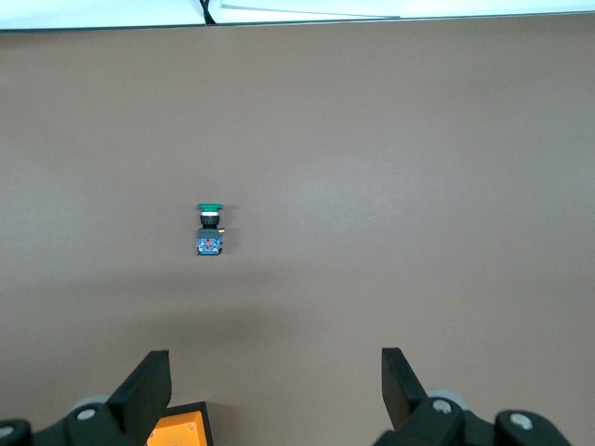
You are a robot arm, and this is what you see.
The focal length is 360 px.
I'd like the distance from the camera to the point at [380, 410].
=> Maybe 57.9 cm.
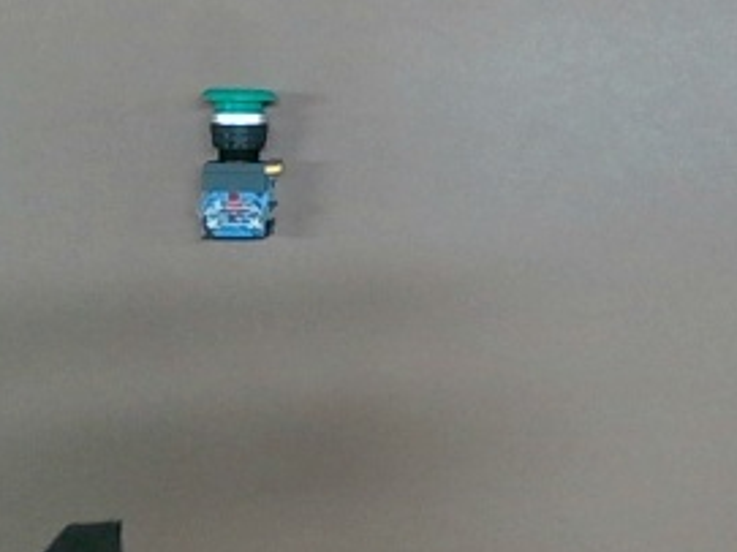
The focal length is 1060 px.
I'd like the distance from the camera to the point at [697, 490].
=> Maybe 57.6 cm.
